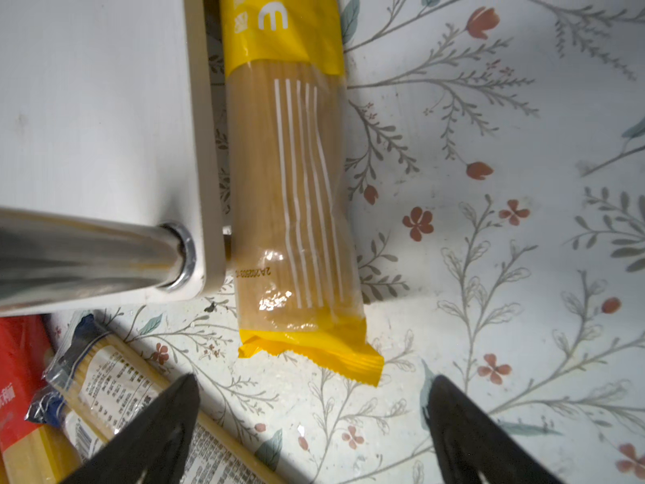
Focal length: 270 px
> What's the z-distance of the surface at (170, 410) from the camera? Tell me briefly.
The camera is 7.4 cm from the surface at (170, 410).
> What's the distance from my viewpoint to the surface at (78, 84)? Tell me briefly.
Maybe 14.4 cm.
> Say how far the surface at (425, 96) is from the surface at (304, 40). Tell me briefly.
Looks like 7.3 cm.
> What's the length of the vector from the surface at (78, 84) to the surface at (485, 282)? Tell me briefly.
Approximately 24.3 cm.
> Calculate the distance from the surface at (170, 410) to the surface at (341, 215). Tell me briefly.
About 10.3 cm.
